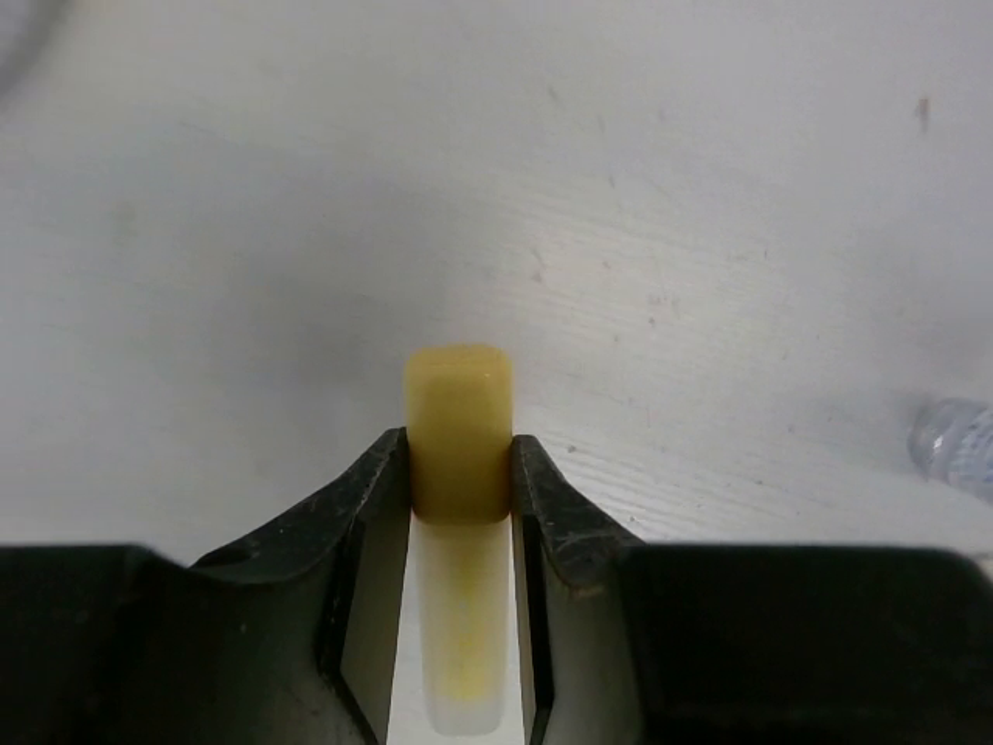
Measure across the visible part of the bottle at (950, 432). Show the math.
True span ≈ 2.9 cm
Edge pixels: (950, 399), (950, 485)
Apparent span = 485 - 399 = 86 px
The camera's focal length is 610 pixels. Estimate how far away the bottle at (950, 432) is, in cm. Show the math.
Distance = focal length × true span / apparent span = 610 × 2.9 / 86 = 20.6 cm
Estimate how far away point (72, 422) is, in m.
0.207
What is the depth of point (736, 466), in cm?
21.5
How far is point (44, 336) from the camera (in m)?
0.201
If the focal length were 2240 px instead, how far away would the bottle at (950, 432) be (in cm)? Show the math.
Distance = focal length × true span / apparent span = 2240 × 2.9 / 86 = 75.5 cm
